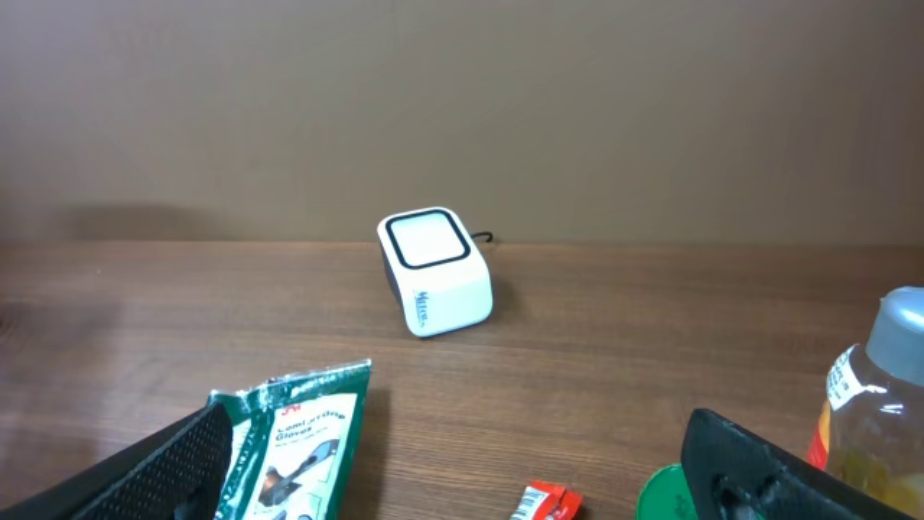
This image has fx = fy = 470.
What left-right shift would put the TCP in line with the green packet?
Roughly 12 centimeters left.
Does the small bottle sit on the left-hand side of the gripper in this picture?
no
Would the gripper have to move left or right to meet the white scanner?
Left, judging by the image.
How far ahead of the fingertips is the white scanner, measured along the gripper's pointing direction?
The white scanner: 32 centimeters.
The green packet relative to the end effector axis, up/down, as seen from the wrist camera?
Nudge it 17 centimeters down.
